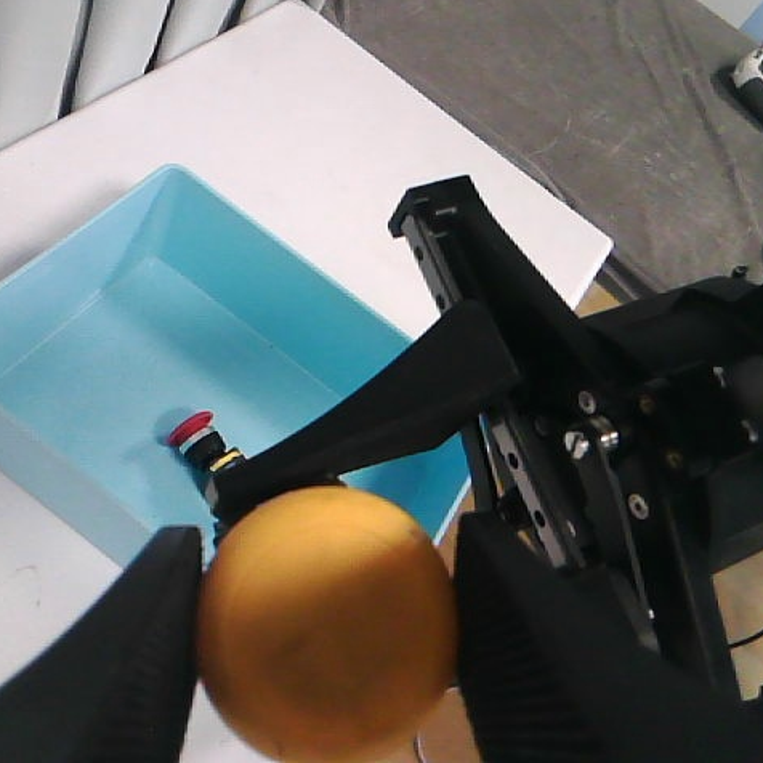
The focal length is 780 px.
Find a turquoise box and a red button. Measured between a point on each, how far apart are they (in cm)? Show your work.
Turquoise box: pixel (29, 324), depth: about 54.5 cm
Red button: pixel (194, 427), depth: about 54.9 cm
Gap across the image: about 13.3 cm
Depth gap = 54.9 - 54.5 = 0.4 cm
Distance = sqrt(gap across the image^2 + depth gap^2) = sqrt(13.3^2 + 0.4^2) = 13.3 cm
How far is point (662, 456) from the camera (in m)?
0.164
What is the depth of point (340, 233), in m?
0.757
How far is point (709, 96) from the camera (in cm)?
125.3
